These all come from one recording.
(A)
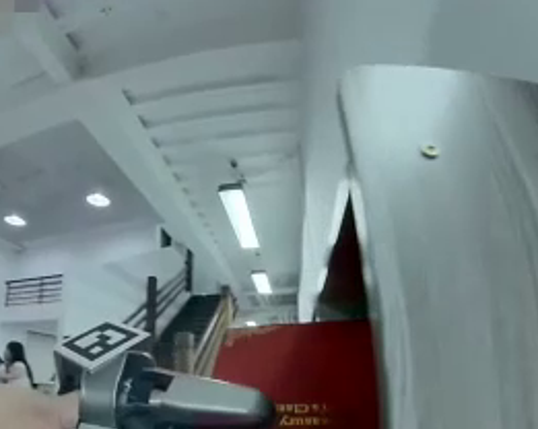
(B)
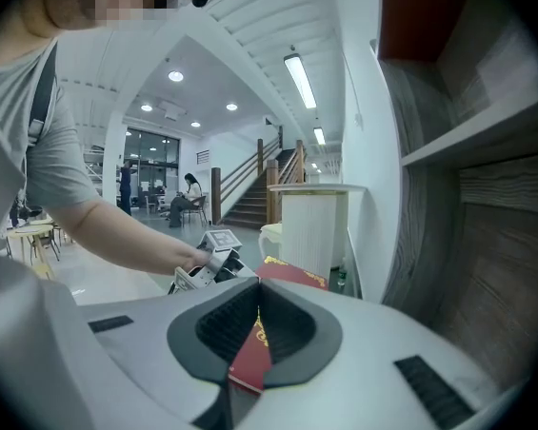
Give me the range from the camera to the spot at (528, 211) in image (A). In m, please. 0.108 m
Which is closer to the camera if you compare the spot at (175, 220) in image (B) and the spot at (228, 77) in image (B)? the spot at (175, 220) in image (B)
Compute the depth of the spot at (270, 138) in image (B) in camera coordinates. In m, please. 5.244 m
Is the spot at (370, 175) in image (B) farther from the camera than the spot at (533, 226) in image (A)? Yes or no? yes
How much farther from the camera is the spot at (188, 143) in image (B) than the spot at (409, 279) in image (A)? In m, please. 7.357 m
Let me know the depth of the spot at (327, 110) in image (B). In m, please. 2.471 m
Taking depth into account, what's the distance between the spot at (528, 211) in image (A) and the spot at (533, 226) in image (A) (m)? 0.006 m
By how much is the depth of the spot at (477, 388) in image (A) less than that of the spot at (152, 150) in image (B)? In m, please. 5.871 m
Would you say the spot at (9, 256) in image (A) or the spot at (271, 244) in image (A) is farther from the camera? the spot at (9, 256) in image (A)
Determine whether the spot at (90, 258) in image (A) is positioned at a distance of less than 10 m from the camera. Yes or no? yes
